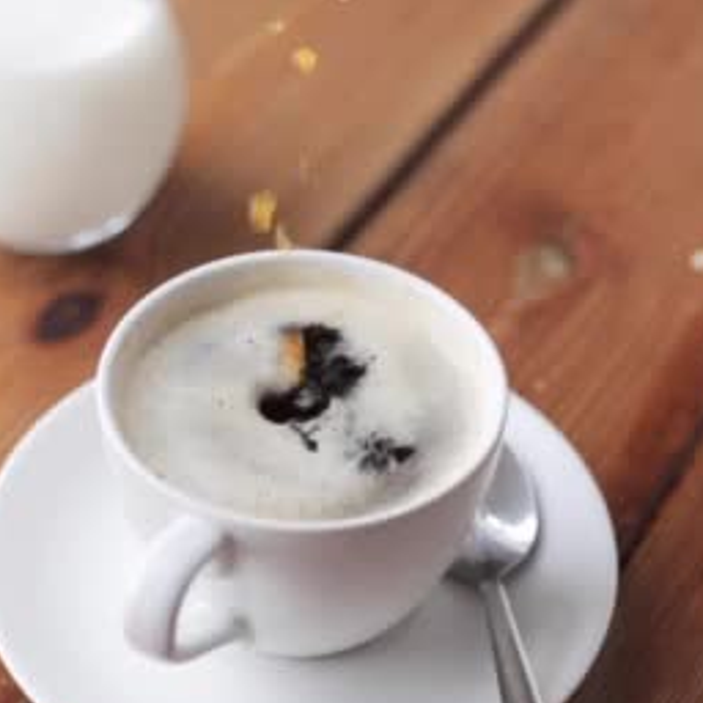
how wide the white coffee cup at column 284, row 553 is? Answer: Approximately 8.9 cm
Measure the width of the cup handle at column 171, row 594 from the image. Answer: Approximately 2.5 cm
